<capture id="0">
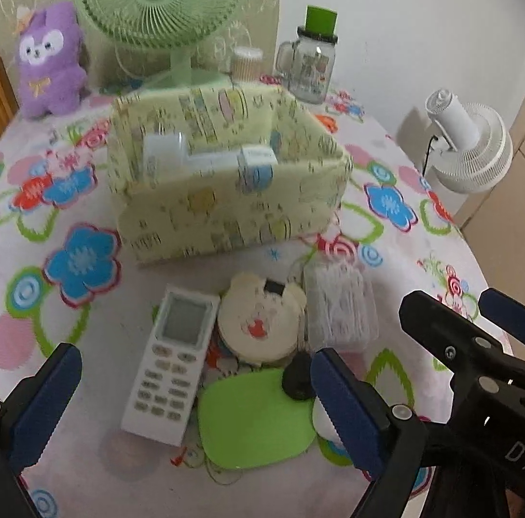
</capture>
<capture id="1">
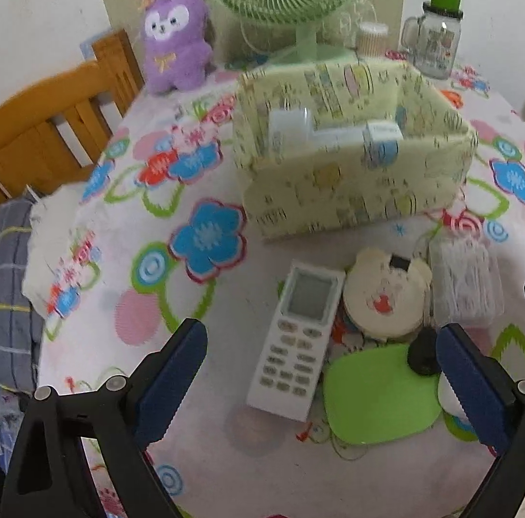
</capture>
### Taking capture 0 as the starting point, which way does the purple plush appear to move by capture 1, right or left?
right

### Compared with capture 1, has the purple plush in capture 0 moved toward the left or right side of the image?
left

